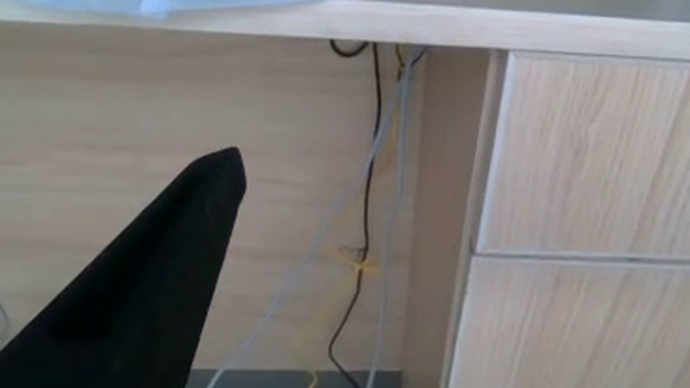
Which lies at a shorter distance from the camera: the surface at column 138, row 332 or the surface at column 357, row 345? -> The surface at column 138, row 332
how far the surface at column 366, row 364 from the surface at column 138, row 332
Give it in centimetres. -> Approx. 112.2 cm
Say the depth of the surface at column 598, row 119. Give it in centimetres. -> Approx. 29.6 cm
